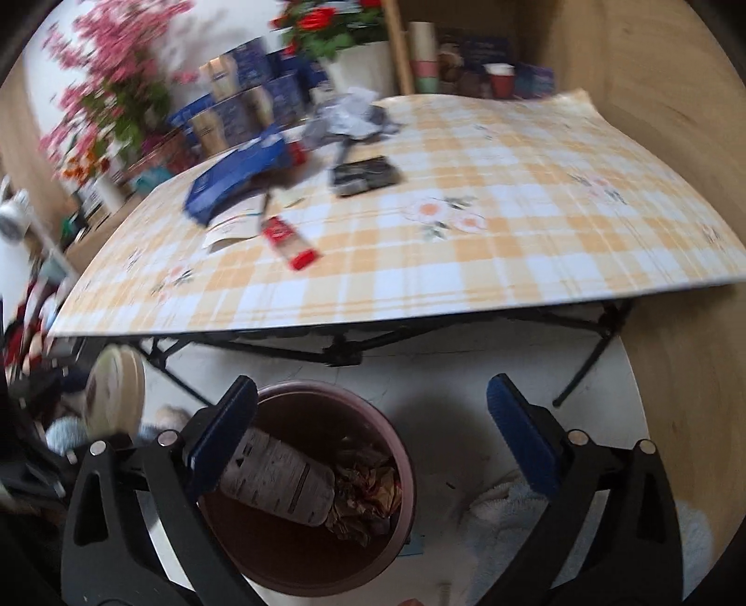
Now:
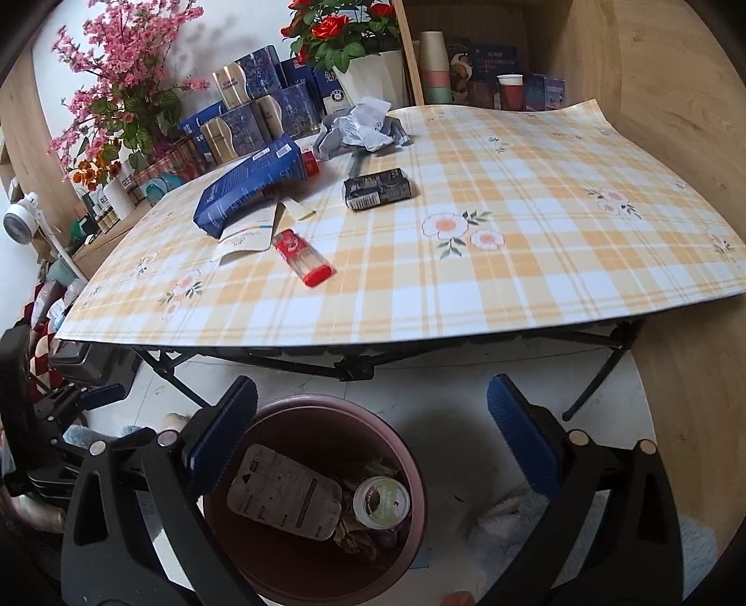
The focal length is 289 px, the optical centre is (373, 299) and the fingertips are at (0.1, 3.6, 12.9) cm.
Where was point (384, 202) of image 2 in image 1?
[369, 188]
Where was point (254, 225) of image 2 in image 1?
[242, 213]
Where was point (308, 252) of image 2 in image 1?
[295, 238]
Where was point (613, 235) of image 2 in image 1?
[597, 219]
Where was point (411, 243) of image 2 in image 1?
[395, 227]
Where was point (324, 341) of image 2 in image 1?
[309, 322]
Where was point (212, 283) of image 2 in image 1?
[202, 271]
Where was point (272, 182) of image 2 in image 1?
[260, 172]
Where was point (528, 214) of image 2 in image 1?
[511, 199]
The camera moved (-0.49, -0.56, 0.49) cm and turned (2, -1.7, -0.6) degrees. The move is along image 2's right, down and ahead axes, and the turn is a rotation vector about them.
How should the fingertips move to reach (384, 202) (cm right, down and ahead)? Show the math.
Same point in image 1: (369, 188)
Lens distortion: small
Without the rotation = (369, 188) rotated by (-2, 1.7, 0.6) degrees = (379, 199)
Shift in x = 379 - 384 = -5 px, too small to triangulate
Estimated depth ≈ 26.6 cm
Right of the camera ≈ 1.1 cm
Down from the camera ≈ -9.3 cm
From the fingertips = (right, down, depth) - fingertips = (1.1, -9.3, 26.6) - (0.1, 3.6, 12.9) = (1.0, -12.9, 13.7) cm
Between the fingers? no
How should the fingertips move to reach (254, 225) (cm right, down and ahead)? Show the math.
Same point in image 1: (242, 213)
Lens distortion: too large to triangulate
Estimated depth ≈ 28.0 cm
Right of the camera ≈ -12.6 cm
Down from the camera ≈ -7.8 cm
From the fingertips = (right, down, depth) - fingertips = (-12.6, -7.8, 28.0) - (0.1, 3.6, 12.9) = (-12.7, -11.4, 15.1) cm
Between the fingers? no
